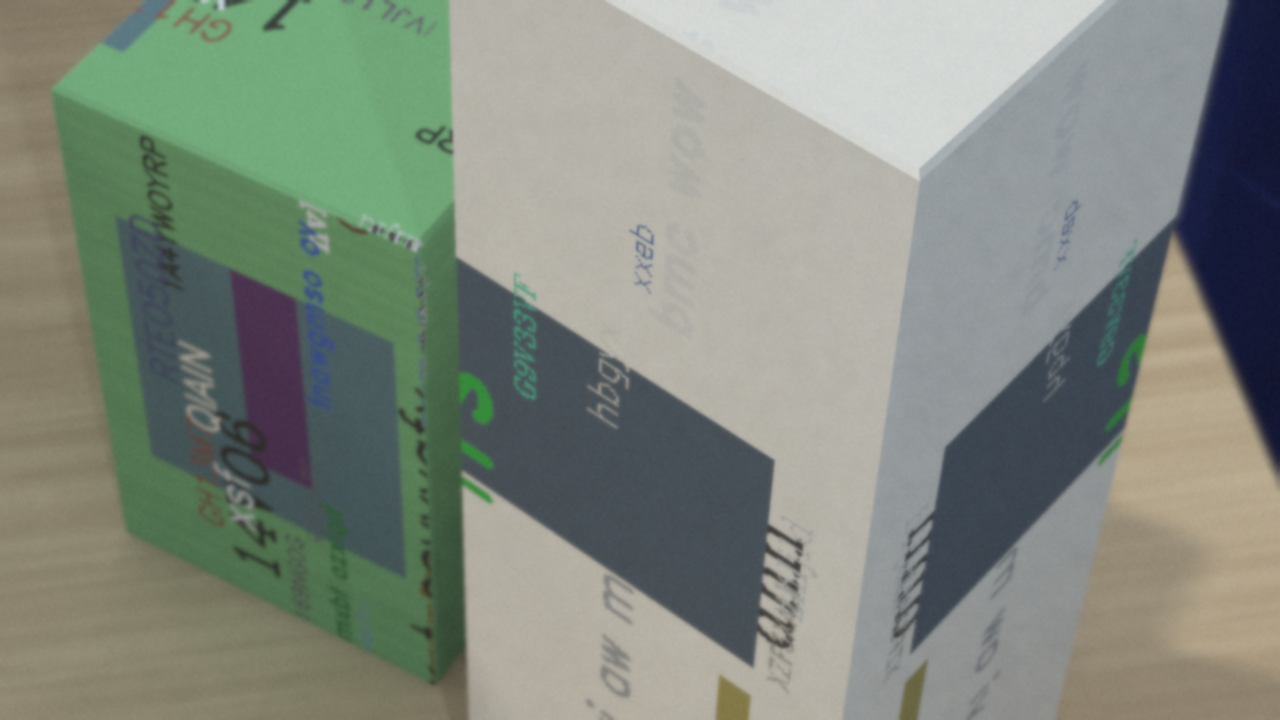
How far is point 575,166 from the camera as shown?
355mm

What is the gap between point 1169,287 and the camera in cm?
56.7

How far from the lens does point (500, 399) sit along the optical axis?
400 millimetres

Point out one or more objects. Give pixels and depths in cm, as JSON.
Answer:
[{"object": "box", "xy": [282, 303], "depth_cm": 44.3}]

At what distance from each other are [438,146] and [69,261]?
0.158 m

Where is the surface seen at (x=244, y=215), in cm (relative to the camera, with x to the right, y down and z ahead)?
(-6.0, -2.2, 43.2)

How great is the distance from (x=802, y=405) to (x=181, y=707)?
0.181 m

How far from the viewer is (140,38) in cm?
44.3

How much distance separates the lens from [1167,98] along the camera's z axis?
1.201 feet

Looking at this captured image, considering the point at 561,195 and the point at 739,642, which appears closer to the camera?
the point at 561,195

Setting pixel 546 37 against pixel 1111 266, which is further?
pixel 1111 266

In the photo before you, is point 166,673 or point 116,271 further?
point 166,673

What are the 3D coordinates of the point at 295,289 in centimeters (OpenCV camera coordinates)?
(-5.3, -1.1, 43.8)

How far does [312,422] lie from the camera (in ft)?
1.512

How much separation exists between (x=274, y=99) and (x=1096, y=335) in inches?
5.15

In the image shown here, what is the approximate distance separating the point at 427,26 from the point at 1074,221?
0.128m

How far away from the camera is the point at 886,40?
0.326 m

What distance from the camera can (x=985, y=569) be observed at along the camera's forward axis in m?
0.408
